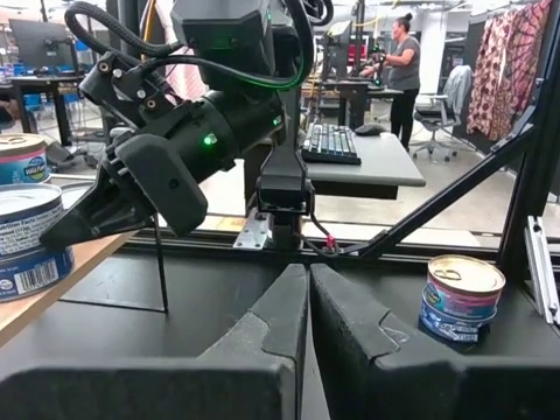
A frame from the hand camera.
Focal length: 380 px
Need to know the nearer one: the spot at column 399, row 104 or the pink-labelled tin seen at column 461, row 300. The pink-labelled tin seen at column 461, row 300.
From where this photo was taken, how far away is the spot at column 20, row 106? 352.5 cm.
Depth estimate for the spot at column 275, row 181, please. 58.4 cm.
